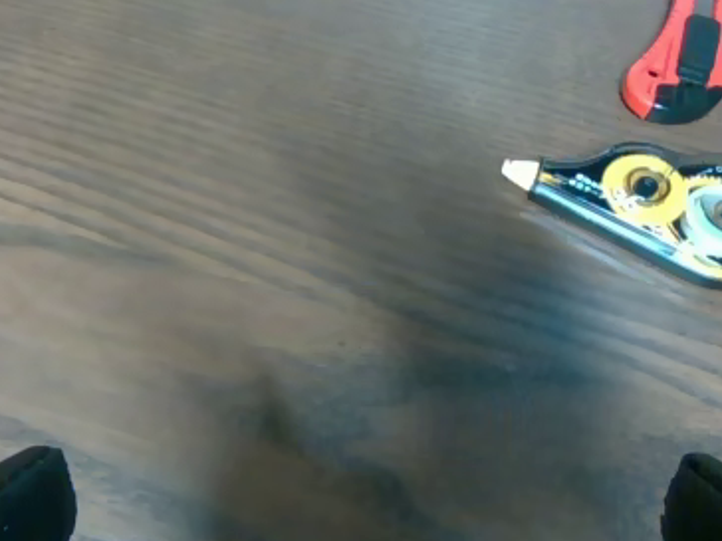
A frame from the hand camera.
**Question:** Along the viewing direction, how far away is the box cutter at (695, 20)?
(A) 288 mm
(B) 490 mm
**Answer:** A

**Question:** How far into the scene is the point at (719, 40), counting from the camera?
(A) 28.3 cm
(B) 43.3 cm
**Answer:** A

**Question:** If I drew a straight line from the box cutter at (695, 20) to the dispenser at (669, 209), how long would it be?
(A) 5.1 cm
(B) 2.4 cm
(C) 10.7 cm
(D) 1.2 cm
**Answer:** C

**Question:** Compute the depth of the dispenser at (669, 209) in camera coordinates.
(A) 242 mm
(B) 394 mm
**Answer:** A

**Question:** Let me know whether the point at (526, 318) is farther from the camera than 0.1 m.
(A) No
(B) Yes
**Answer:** B

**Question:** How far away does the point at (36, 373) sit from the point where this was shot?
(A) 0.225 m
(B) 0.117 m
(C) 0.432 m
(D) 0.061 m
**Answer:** A

